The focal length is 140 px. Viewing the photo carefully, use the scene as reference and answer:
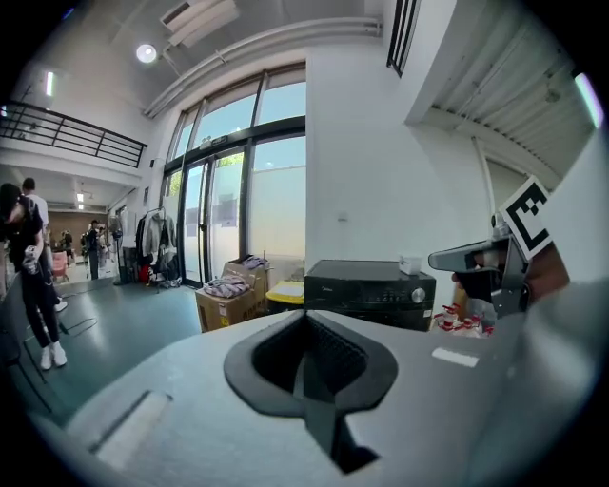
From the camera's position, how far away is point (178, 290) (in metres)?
2.038

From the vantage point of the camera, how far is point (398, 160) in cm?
120.9

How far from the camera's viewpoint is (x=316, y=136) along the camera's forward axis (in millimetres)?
1392

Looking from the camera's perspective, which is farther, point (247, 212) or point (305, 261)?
point (247, 212)

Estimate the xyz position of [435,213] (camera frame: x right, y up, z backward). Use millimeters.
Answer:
(1352, 289, -1148)

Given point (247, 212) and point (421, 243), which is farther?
point (247, 212)

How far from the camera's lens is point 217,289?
3.824 ft

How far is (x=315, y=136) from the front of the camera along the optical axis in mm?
1393

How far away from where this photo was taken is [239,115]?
197.9 centimetres

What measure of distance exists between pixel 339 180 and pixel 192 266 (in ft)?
9.351

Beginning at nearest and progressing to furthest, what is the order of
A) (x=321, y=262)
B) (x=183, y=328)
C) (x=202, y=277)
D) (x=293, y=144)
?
(x=321, y=262) → (x=183, y=328) → (x=293, y=144) → (x=202, y=277)

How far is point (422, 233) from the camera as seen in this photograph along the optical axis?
46.96 inches

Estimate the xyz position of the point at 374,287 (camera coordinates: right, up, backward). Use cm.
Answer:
(28.8, -18.7, -53.1)

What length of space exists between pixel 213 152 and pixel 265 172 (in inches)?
47.91

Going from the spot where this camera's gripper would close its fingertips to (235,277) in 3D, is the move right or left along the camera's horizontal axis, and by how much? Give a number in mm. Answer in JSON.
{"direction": "left", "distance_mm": 728}

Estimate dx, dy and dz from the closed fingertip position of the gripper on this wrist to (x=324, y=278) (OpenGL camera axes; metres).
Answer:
(0.085, -0.104, -0.490)

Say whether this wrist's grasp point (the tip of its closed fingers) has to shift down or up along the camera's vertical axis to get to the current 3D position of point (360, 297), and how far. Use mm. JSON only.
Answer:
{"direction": "down", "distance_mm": 177}

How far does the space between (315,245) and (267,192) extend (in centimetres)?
103.1

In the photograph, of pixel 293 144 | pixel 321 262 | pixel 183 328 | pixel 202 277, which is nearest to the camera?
pixel 321 262

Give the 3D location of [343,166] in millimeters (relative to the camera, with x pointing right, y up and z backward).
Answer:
(417, 768, -1343)

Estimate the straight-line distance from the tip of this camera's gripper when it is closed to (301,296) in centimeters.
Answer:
104.4

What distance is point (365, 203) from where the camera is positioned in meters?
1.312

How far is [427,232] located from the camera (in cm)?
117.8

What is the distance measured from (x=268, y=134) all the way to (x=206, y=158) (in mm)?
1286

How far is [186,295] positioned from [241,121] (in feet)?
10.338

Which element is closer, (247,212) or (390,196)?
(390,196)

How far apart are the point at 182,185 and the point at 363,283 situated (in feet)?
11.159
